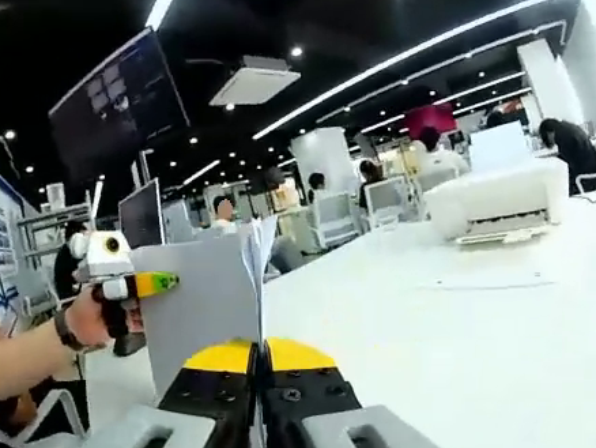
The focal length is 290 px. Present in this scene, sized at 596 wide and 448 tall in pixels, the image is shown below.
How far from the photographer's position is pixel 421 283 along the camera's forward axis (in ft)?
1.711

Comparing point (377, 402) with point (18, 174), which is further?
point (18, 174)

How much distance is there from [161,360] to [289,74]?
3.528m

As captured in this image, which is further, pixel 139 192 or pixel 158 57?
pixel 139 192

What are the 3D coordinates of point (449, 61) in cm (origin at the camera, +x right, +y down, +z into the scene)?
(282.4, -278.3, 399.4)

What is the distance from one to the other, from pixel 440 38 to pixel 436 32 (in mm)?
156

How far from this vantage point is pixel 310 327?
47.9 centimetres

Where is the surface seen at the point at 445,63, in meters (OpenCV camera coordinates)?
(2.756, -2.770, 4.046)

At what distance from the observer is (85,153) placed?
0.788 m

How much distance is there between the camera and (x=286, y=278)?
2.762ft

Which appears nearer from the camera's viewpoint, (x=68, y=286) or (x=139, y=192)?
(x=139, y=192)

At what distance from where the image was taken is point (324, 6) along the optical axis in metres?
2.338

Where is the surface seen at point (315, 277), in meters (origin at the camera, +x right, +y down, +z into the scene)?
(0.049, 0.147, 0.787)

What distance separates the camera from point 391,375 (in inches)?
11.35

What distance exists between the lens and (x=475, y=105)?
16.121 ft

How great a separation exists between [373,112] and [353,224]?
332.5 cm

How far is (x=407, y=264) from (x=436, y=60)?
5025 mm

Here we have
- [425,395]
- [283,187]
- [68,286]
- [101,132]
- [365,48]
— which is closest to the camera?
[425,395]

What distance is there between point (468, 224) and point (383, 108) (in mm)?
5399

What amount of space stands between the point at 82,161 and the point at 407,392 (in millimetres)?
1123

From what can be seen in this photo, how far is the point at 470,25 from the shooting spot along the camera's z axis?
103.05 inches

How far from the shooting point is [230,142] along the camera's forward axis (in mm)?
5072

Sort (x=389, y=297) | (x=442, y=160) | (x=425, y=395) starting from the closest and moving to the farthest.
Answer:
(x=425, y=395)
(x=389, y=297)
(x=442, y=160)
